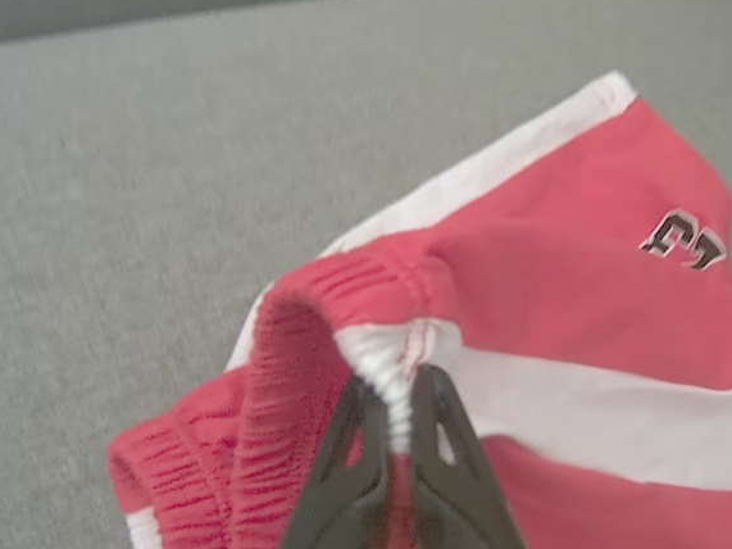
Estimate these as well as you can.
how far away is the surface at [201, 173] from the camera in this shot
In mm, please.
244 millimetres
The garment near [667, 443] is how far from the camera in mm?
162 millimetres
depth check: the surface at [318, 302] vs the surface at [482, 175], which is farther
The surface at [482, 175]
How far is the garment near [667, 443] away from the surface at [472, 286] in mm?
79 millimetres
